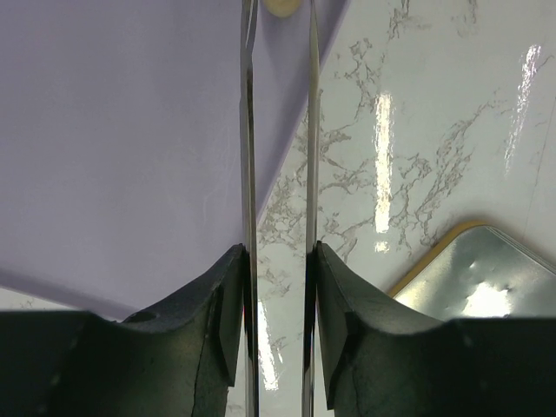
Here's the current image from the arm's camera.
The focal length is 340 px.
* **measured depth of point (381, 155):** 22.5 centimeters
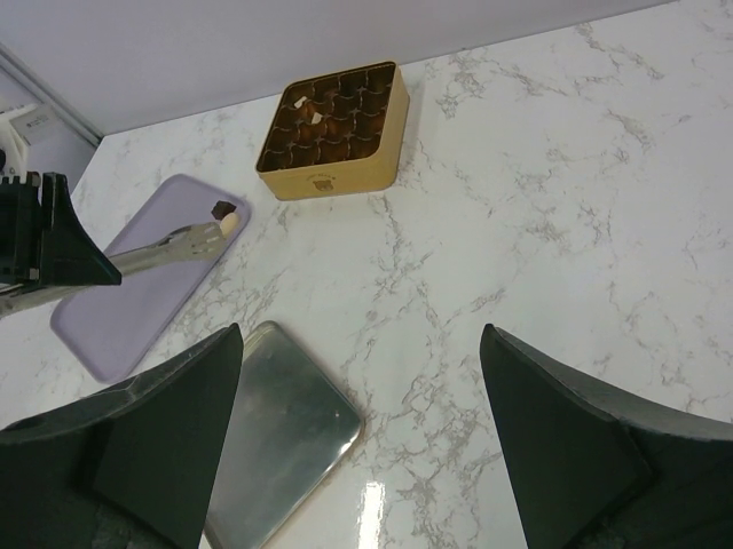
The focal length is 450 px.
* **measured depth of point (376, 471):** 40.4 centimeters
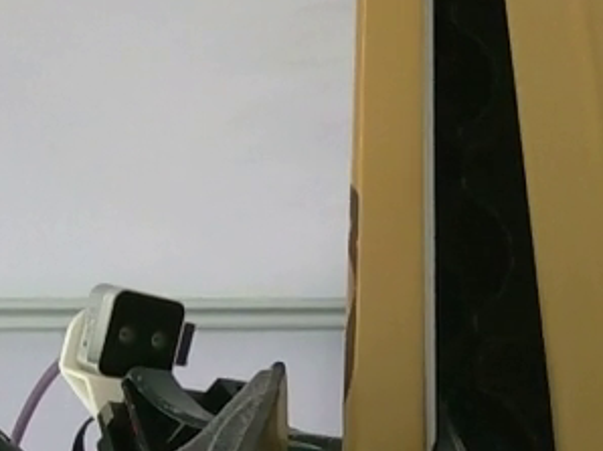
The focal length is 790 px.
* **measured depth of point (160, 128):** 51.9 centimeters
